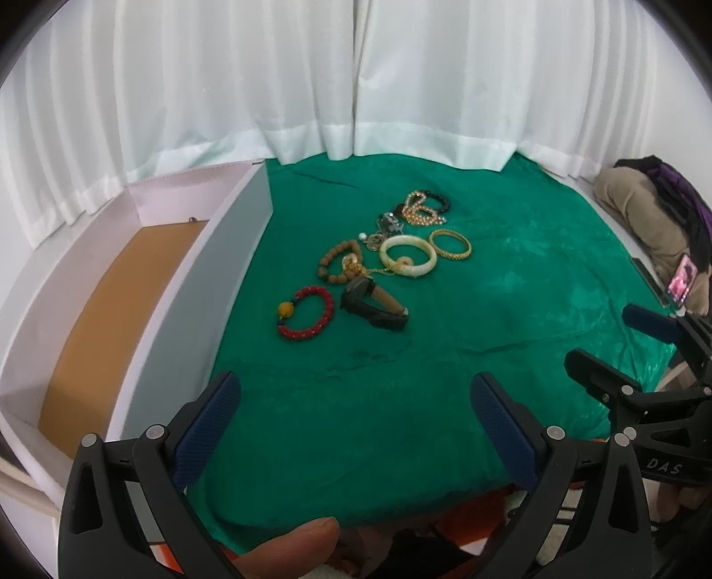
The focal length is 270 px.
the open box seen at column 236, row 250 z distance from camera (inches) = 12.4
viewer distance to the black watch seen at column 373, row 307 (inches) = 11.1
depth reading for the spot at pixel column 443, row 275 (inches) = 13.7
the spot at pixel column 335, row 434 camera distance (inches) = 8.4
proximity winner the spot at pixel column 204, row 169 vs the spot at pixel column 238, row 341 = spot at pixel column 238, row 341
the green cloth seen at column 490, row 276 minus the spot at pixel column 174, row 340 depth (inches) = 6.4
